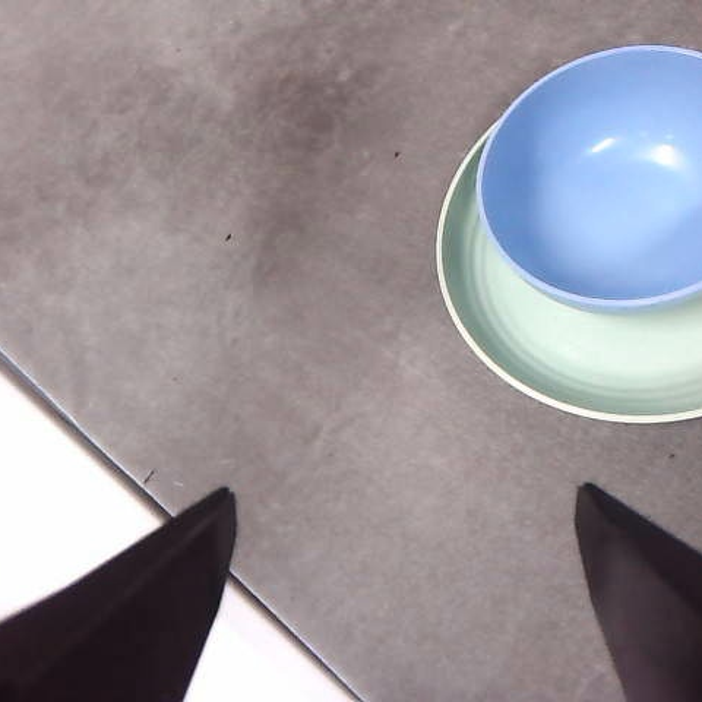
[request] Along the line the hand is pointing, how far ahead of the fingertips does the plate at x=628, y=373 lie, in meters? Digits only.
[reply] 0.198
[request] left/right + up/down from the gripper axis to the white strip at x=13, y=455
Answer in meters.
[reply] left by 0.252, down by 0.146
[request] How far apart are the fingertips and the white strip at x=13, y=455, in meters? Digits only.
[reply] 0.396
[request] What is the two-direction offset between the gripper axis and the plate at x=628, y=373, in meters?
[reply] right by 0.111, down by 0.059
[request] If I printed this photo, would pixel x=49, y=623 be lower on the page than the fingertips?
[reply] yes
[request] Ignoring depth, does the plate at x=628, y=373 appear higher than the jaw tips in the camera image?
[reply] yes
